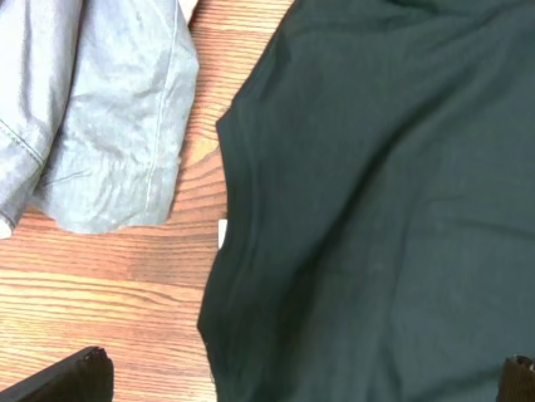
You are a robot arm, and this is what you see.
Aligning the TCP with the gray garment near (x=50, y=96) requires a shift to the left.
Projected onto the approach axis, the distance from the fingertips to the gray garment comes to 16.6 centimetres.
